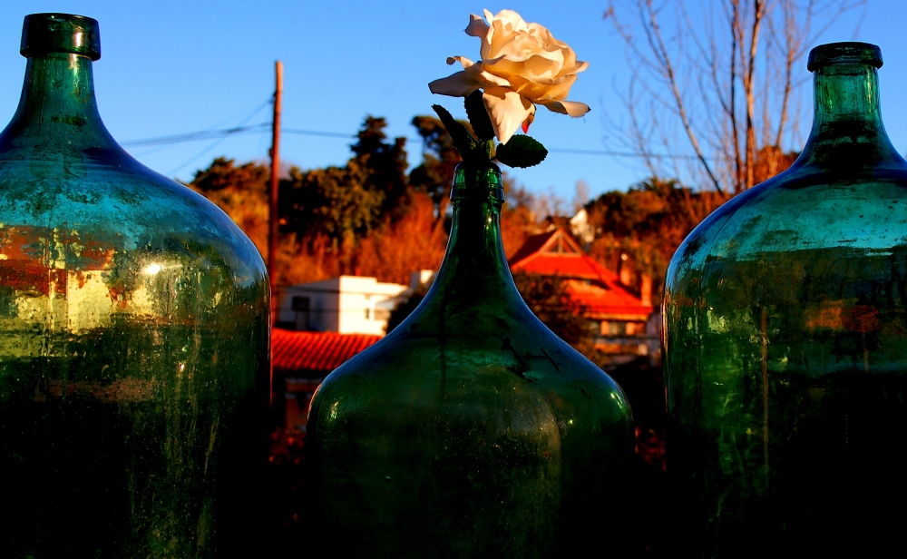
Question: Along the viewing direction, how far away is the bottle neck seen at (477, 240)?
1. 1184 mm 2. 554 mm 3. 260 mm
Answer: 1

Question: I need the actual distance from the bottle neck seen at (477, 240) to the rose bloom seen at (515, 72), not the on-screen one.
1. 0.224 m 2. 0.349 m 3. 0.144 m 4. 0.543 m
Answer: 3

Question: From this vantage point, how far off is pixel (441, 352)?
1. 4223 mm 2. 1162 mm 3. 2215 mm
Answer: 2

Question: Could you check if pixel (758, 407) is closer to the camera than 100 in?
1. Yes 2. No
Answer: 1

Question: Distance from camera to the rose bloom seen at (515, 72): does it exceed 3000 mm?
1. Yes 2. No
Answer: 2

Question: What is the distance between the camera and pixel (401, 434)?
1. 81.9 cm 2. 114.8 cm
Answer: 2

